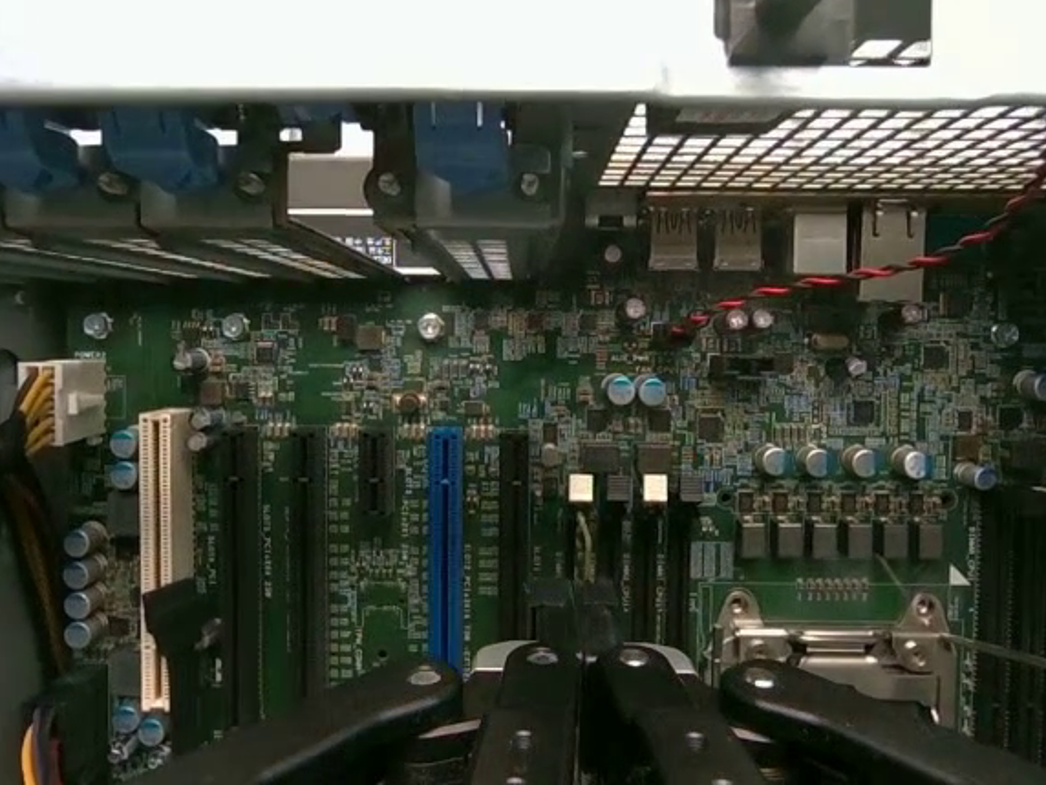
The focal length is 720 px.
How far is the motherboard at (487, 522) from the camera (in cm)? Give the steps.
Actual size ≈ 27.2 cm
Opposite edges: (72, 534), (979, 509)
Size in the image = √((979 − 72)² + (534 − 509)²) = 907 px
Distance from the camera = focal length × actual size / size in the image = 720 × 27.2 / 907 = 21.6 cm
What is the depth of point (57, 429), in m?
0.194
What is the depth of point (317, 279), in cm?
20.7
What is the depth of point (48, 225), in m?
0.107
